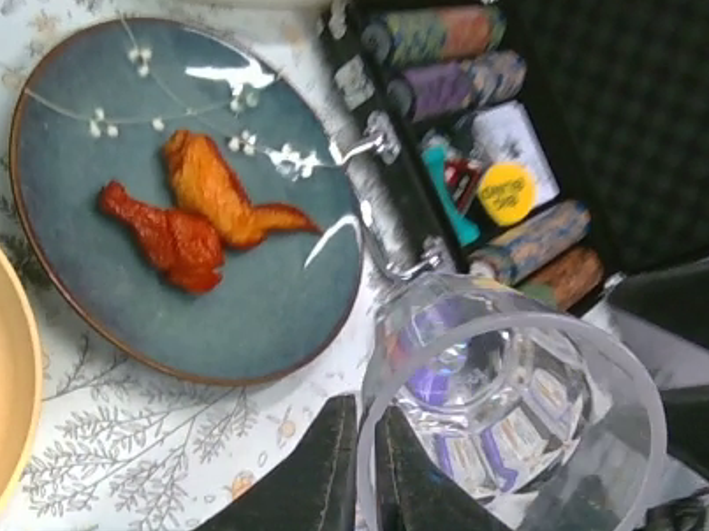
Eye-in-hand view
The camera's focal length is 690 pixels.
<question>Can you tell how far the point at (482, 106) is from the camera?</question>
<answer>23.3 inches</answer>
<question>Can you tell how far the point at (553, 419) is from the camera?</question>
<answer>6.5 inches</answer>
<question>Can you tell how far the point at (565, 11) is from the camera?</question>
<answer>24.5 inches</answer>
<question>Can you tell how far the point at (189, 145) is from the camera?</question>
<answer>15.1 inches</answer>
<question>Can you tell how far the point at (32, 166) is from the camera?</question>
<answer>13.0 inches</answer>
